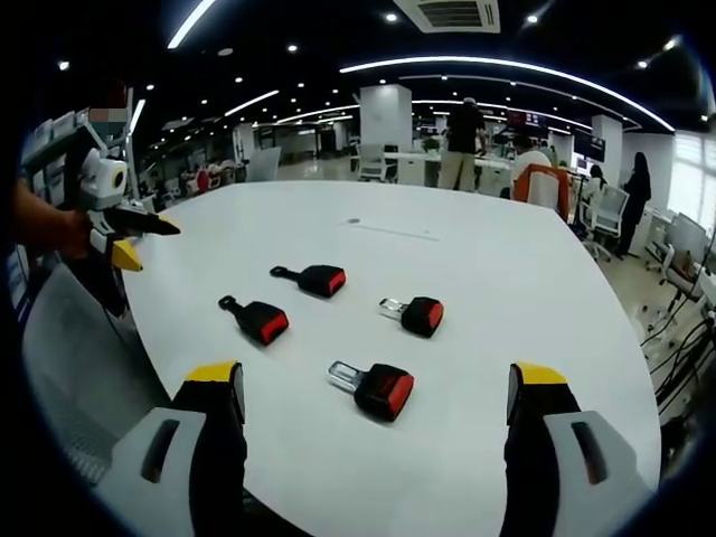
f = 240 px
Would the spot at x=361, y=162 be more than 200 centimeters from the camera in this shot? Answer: yep
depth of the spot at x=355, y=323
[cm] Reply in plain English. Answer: Seen from the camera, the spot at x=355, y=323 lies at a depth of 32.4 centimeters.
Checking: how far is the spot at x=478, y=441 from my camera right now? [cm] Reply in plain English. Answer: The depth of the spot at x=478, y=441 is 15.9 centimeters.
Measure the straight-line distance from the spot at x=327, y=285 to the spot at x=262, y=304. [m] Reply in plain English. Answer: Taking depth into account, the spot at x=327, y=285 and the spot at x=262, y=304 are 0.106 meters apart.
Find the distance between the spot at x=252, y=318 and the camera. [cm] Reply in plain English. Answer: From where the picture was taken, the spot at x=252, y=318 is about 28.6 centimeters away.
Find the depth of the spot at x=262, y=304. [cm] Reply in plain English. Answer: Along the camera's viewing axis, the spot at x=262, y=304 is 31.5 centimeters out.
